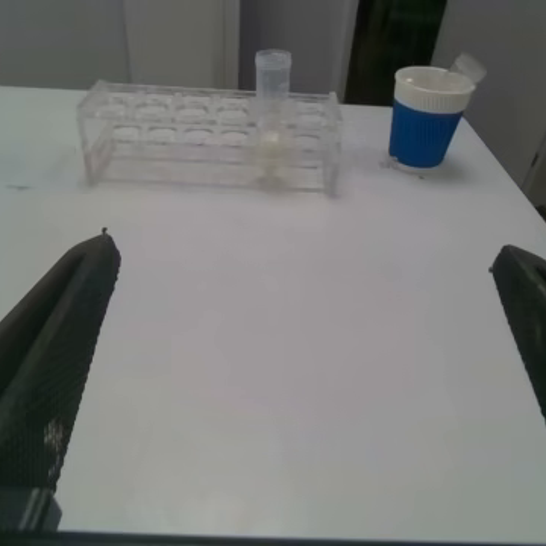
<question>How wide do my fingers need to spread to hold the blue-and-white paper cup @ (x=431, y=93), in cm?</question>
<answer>6.3cm</answer>
